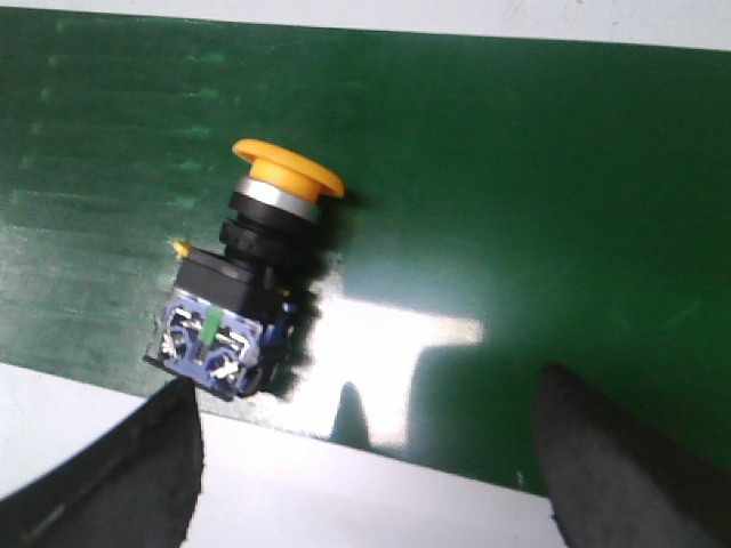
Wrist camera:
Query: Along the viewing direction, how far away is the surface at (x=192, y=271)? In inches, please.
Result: I'd estimate 7.1in.
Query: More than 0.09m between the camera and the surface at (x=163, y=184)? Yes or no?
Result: yes
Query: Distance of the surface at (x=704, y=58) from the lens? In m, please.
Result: Maybe 0.191m.
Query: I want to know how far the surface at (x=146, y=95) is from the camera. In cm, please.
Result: I'd estimate 23.2cm.
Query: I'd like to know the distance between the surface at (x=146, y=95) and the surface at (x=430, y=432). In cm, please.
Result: approx 17.3cm
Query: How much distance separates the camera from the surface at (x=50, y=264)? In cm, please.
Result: Roughly 22.7cm.
